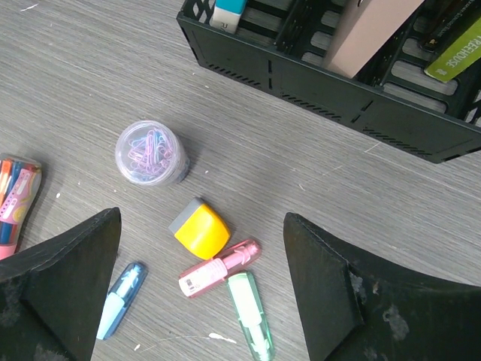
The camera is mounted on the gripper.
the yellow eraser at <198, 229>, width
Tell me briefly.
I'd say 5.2 cm.

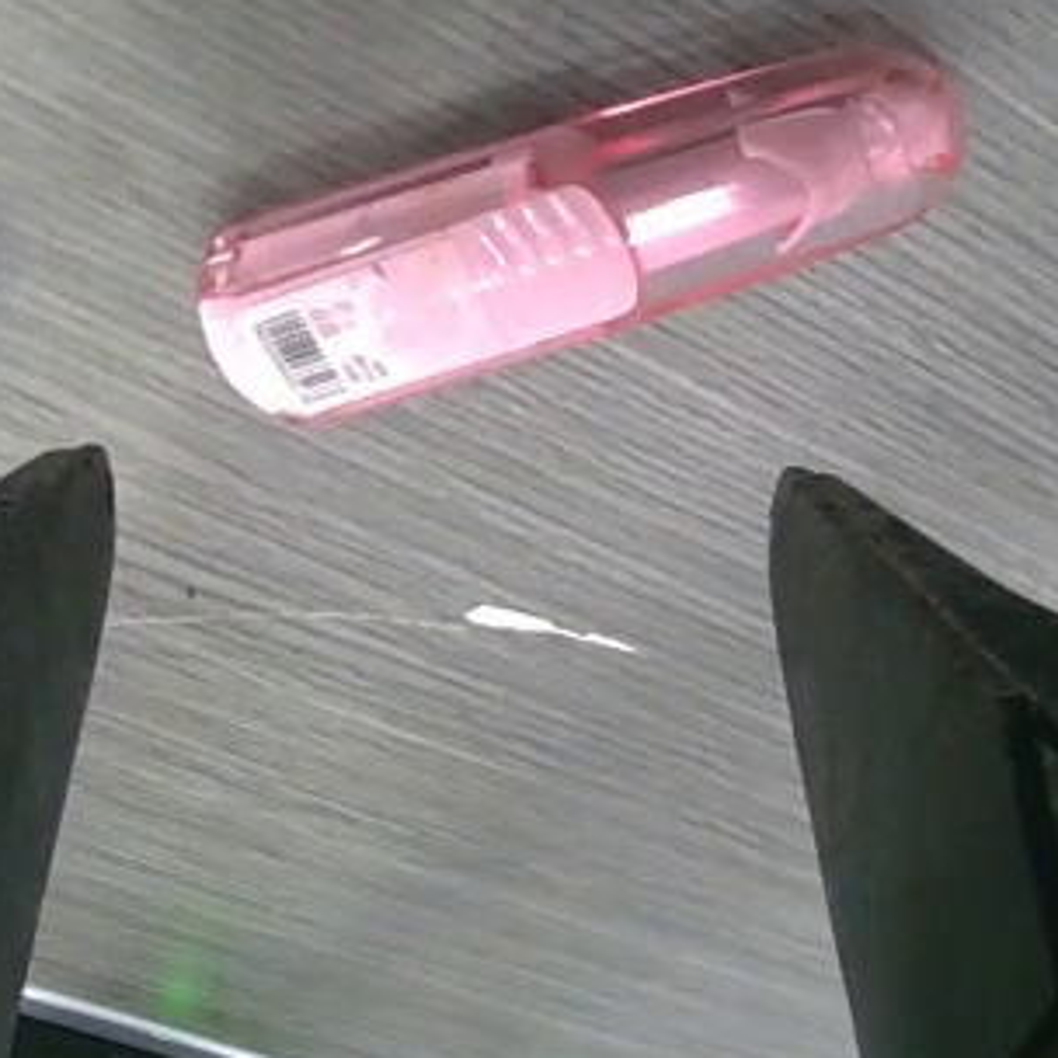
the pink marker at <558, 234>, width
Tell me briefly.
I'd say 2.3 cm.

